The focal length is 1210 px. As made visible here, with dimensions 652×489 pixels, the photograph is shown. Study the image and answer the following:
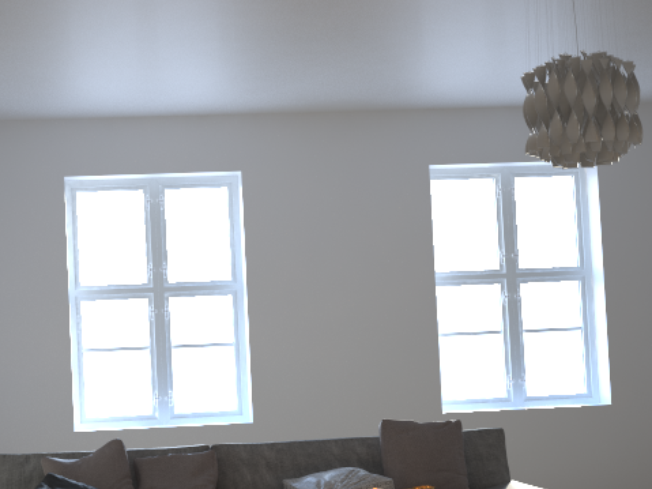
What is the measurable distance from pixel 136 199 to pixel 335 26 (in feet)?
8.83

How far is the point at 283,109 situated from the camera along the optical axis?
26.9ft

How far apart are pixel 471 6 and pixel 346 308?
2879 mm

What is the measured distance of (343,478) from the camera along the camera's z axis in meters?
5.52

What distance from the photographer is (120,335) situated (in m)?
8.24

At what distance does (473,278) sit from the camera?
870 cm

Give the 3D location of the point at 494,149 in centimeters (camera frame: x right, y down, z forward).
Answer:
(116, -66, 860)

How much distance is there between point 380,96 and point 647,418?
2954mm

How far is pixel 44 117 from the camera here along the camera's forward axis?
7.94 m

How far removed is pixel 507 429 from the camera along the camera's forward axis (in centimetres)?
844

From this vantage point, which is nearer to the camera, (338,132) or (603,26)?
(603,26)

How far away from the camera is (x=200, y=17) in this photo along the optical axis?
580 centimetres

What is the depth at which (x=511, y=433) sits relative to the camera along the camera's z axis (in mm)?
8439

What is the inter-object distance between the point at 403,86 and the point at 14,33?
274 cm

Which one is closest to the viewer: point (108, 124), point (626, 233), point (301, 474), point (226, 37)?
point (301, 474)

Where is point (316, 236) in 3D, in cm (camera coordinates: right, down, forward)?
(-7, -5, 830)

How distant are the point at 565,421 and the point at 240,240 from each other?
8.45ft

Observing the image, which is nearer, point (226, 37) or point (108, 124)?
point (226, 37)

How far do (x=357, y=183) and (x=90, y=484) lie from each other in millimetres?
3544

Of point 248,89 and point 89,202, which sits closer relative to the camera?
point 248,89

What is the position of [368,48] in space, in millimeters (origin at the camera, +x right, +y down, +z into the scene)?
(222, -1061, 6654)

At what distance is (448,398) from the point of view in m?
8.64

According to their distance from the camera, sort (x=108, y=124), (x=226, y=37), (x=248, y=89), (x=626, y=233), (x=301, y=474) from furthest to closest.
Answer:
(x=626, y=233)
(x=108, y=124)
(x=248, y=89)
(x=226, y=37)
(x=301, y=474)
